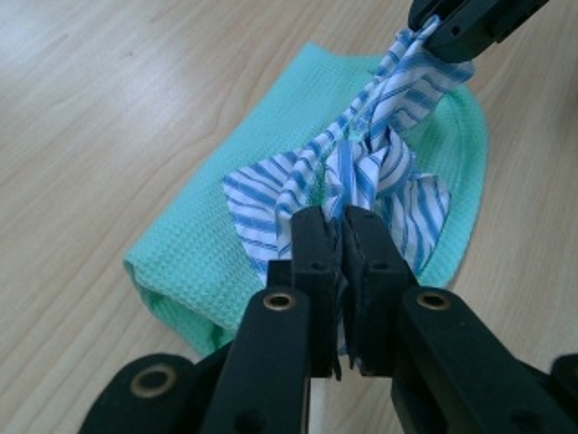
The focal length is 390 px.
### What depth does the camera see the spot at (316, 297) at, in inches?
3.0

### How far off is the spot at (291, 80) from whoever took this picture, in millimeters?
213

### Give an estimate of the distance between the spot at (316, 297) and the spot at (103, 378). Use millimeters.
122

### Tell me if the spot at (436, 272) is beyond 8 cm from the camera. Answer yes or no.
Yes

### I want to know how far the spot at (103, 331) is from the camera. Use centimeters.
16.7

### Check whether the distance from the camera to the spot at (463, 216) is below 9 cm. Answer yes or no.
No

